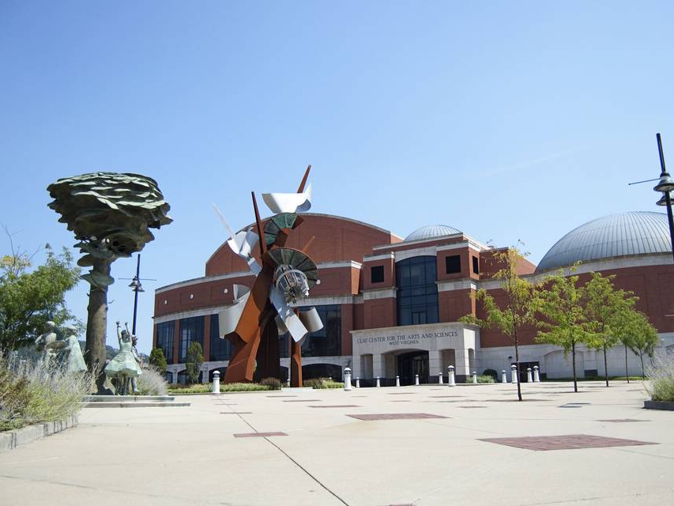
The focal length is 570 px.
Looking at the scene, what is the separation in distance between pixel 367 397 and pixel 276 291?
14.1m

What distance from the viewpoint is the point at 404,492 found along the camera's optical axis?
171 inches

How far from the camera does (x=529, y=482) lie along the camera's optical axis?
14.9 ft

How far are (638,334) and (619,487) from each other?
3639 cm

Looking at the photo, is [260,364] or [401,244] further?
[401,244]

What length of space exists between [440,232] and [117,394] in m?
53.0

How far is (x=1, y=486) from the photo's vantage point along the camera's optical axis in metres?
4.75

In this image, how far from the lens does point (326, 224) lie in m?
70.2

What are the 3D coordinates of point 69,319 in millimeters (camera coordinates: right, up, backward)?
(-17324, -4287, -37362)

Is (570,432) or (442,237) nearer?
(570,432)

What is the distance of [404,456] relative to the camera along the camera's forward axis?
614cm

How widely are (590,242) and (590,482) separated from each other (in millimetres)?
54994

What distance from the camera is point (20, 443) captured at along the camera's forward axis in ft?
25.1

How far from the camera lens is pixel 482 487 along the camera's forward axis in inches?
175

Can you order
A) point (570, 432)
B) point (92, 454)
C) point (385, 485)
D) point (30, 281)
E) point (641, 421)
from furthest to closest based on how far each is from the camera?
point (30, 281) > point (641, 421) > point (570, 432) > point (92, 454) > point (385, 485)

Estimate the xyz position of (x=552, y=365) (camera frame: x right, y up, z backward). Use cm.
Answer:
(1975, -1031, -5148)

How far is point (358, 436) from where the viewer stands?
833cm

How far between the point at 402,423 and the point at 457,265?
45634 millimetres

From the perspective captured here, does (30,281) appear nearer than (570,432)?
No

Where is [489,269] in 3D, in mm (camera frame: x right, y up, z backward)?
(15236, -1623, -56323)

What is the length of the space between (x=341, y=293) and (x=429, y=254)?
10478 millimetres

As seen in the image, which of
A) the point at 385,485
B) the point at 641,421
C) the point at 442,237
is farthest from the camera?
the point at 442,237

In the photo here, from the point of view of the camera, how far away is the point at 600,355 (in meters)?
48.7
